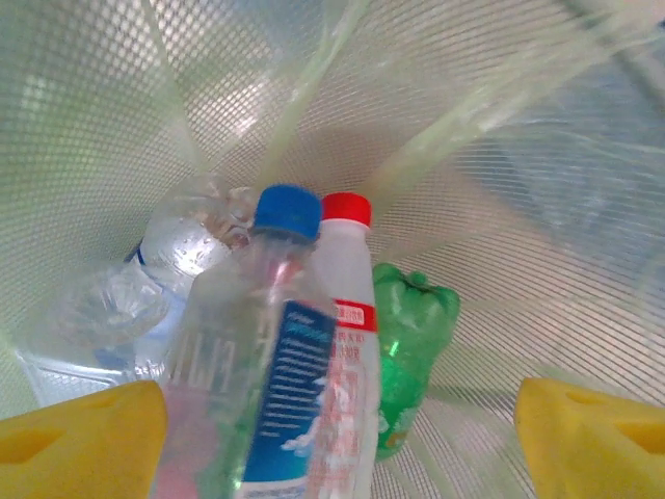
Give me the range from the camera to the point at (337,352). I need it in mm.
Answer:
180mm
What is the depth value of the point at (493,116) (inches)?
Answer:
6in
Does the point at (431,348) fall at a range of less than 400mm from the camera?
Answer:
Yes
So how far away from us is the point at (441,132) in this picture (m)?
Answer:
0.18m
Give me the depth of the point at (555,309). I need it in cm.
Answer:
19cm
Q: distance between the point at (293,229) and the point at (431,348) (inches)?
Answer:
5in
